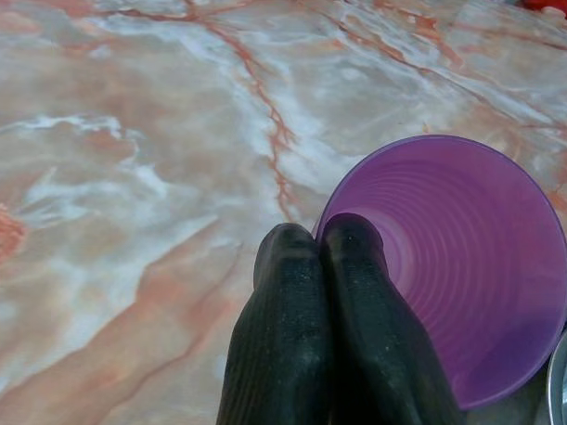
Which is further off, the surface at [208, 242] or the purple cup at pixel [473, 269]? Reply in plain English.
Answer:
Probably the surface at [208, 242].
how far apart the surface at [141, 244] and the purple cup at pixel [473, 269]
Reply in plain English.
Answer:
About 6.6 inches apart.
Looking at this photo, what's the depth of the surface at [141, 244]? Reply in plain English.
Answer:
About 8.4 inches from the camera.
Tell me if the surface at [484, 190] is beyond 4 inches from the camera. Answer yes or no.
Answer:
yes
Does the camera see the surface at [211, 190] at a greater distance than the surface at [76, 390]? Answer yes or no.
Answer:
yes
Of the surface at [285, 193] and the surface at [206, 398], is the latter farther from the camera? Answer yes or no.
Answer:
no
